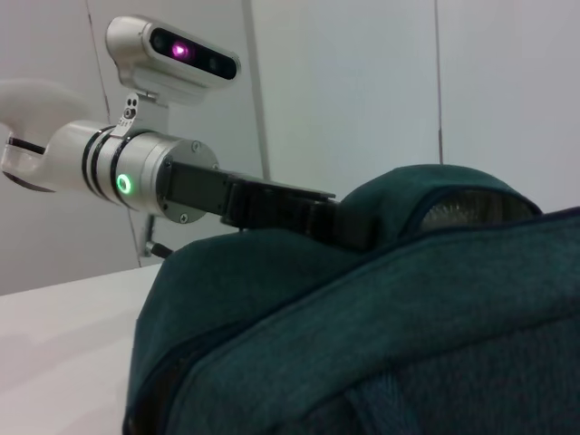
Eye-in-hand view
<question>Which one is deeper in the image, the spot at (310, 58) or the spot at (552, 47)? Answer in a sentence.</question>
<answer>Comparing the spot at (310, 58) and the spot at (552, 47), the more distant object is the spot at (310, 58).</answer>
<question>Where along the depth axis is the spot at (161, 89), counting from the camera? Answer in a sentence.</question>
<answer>As far as I can tell, the spot at (161, 89) is 39.6 centimeters from the camera.</answer>
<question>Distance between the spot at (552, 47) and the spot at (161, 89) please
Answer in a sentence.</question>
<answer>As the crow flies, the spot at (552, 47) to the spot at (161, 89) is 35.6 centimeters.</answer>
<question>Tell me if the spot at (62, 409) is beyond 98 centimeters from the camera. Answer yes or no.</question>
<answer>No.</answer>
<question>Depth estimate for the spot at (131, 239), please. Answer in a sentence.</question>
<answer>The distance from the camera to the spot at (131, 239) is 151.8 centimeters.</answer>
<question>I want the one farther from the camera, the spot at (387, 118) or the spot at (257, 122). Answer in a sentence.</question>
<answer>Comparing how far the spot at (387, 118) and the spot at (257, 122) are from the camera, the farther is the spot at (257, 122).</answer>
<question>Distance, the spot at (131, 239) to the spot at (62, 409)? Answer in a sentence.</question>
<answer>distance from the spot at (131, 239) to the spot at (62, 409) is roughly 108.6 centimeters</answer>
